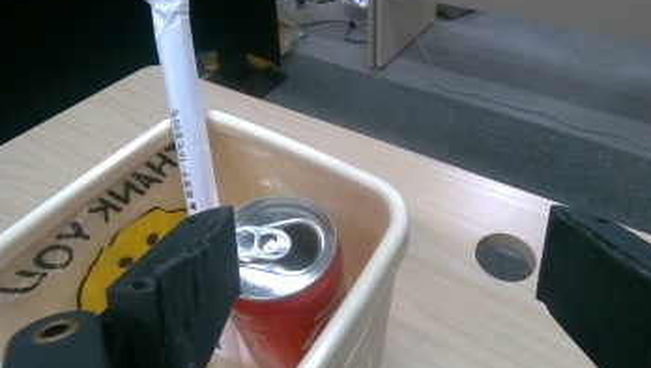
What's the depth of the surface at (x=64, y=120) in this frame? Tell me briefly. Around 20.3 inches.
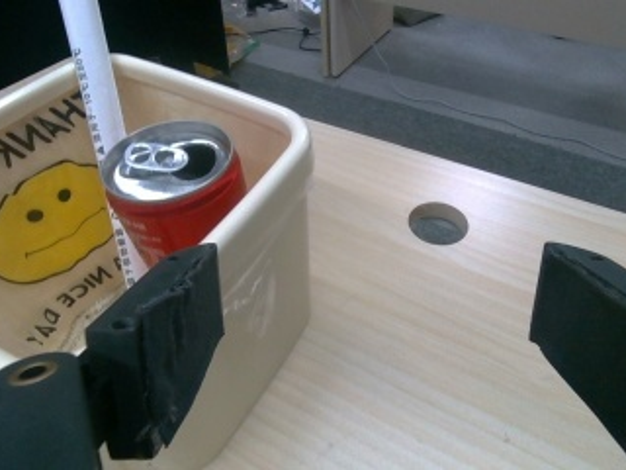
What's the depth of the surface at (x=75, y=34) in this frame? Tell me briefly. Around 8.2 inches.
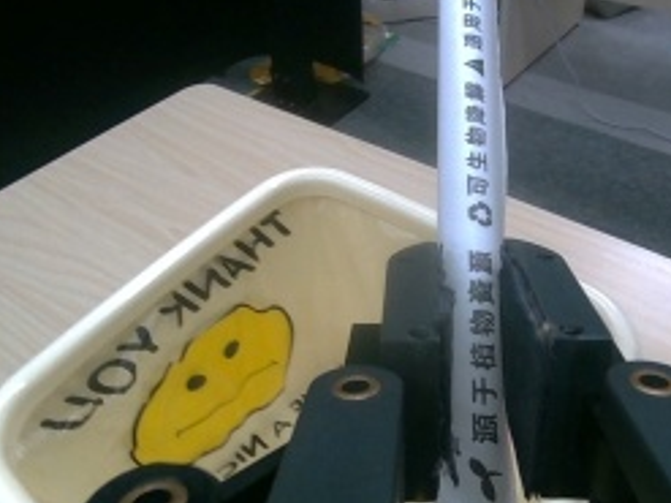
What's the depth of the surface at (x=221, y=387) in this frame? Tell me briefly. Around 10.5 inches.
